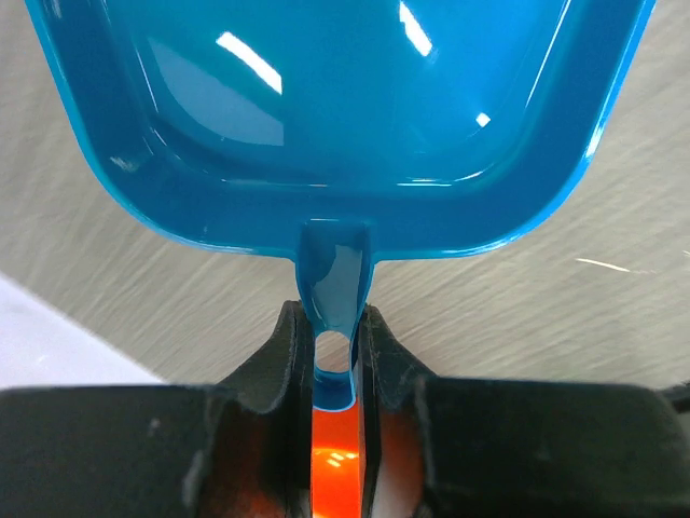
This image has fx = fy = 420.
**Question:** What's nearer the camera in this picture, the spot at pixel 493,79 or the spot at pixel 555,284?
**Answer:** The spot at pixel 493,79

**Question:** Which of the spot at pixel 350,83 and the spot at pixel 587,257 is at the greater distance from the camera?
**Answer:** The spot at pixel 587,257

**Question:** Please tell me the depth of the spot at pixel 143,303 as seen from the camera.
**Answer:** 29.2 centimetres

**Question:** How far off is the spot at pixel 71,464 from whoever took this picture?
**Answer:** 3.1 centimetres

